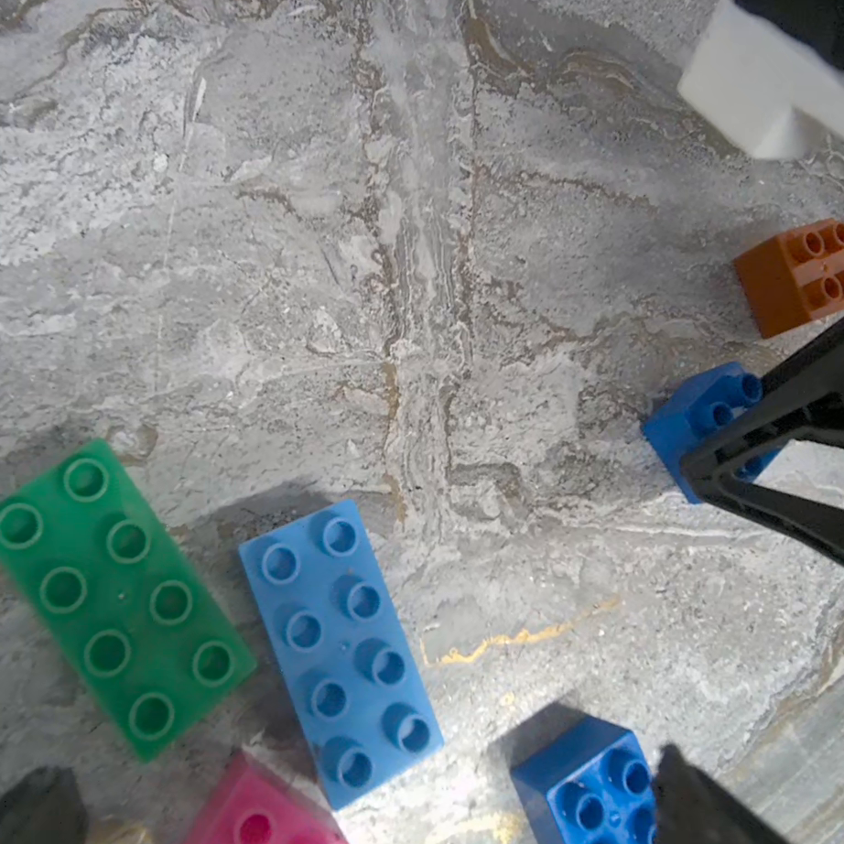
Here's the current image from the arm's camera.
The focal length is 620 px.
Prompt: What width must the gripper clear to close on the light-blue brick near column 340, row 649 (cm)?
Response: About 3.2 centimetres.

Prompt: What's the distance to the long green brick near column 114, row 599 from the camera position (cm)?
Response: About 13.9 centimetres.

